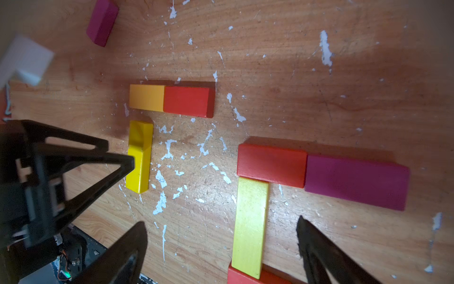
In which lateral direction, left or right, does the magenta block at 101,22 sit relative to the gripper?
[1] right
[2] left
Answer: [2]
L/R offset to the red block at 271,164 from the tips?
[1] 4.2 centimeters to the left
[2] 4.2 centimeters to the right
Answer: [2]
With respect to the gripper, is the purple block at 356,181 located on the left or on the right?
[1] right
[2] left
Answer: [1]
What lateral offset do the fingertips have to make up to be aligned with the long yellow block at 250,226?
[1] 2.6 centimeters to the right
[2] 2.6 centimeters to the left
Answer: [1]
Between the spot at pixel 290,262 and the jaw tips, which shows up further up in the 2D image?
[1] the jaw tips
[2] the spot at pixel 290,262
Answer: [1]
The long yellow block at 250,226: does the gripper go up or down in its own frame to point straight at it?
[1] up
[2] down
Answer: [2]
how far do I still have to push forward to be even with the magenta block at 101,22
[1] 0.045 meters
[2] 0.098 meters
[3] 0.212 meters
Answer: [3]
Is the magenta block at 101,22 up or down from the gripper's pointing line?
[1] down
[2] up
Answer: [2]
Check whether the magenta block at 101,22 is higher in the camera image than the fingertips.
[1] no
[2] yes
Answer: [2]
